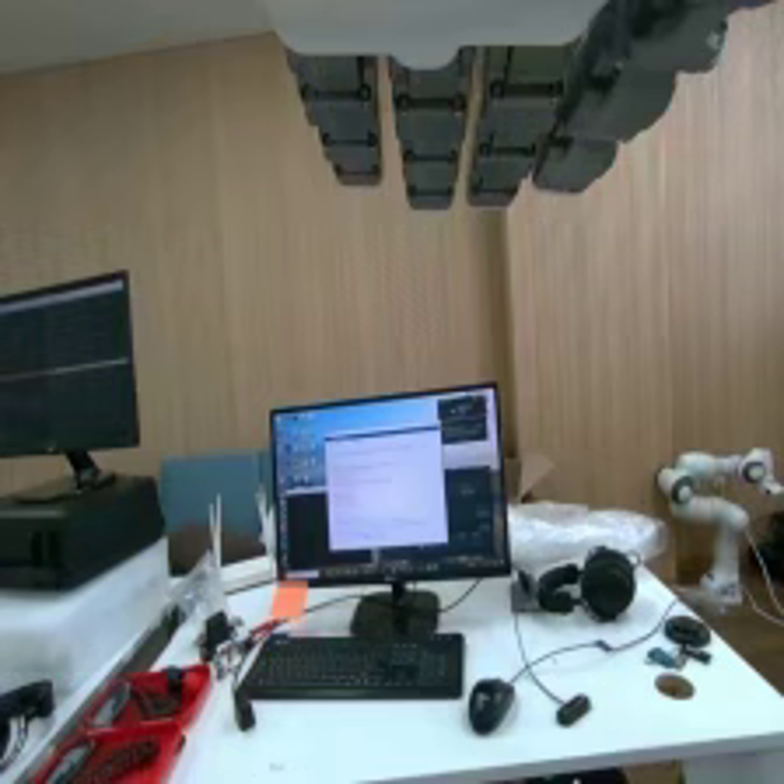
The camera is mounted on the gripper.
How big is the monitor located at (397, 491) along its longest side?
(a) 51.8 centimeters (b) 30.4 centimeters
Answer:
a
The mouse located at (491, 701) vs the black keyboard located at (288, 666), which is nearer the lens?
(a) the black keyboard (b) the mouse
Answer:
b
